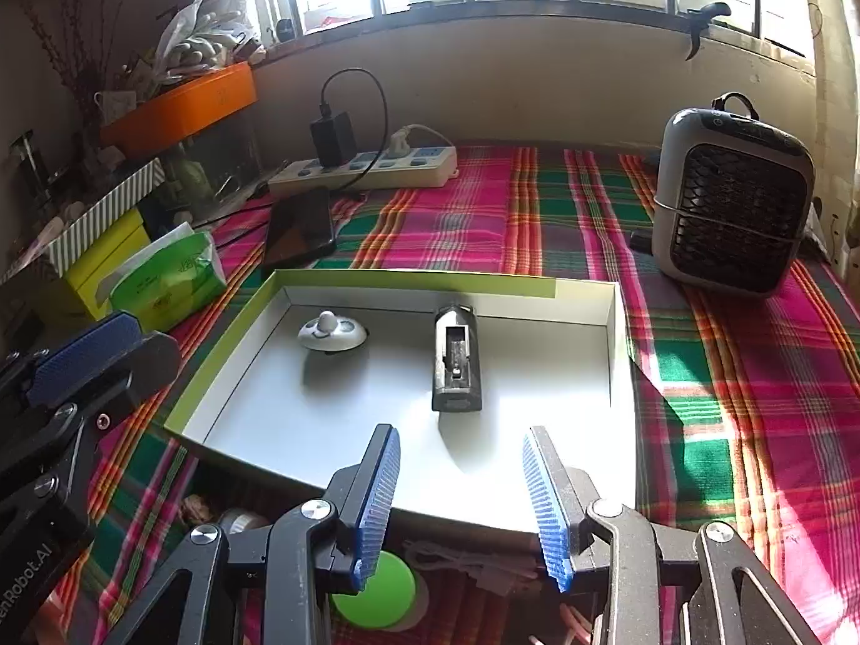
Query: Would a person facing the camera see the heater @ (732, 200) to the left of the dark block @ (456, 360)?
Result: yes
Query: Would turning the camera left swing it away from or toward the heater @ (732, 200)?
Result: away from
